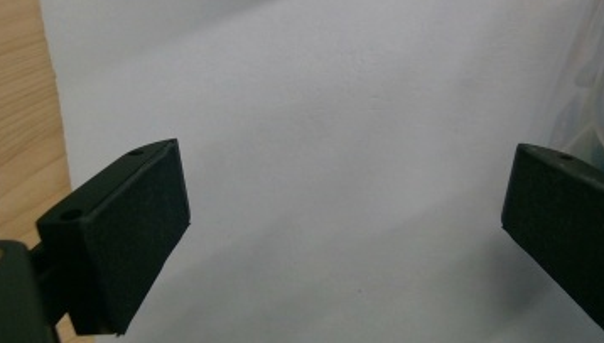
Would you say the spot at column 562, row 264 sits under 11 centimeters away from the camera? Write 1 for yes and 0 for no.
1
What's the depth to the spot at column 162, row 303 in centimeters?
The camera is 11.7 centimeters from the spot at column 162, row 303.
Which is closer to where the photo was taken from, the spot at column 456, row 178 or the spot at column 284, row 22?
That's the spot at column 456, row 178.
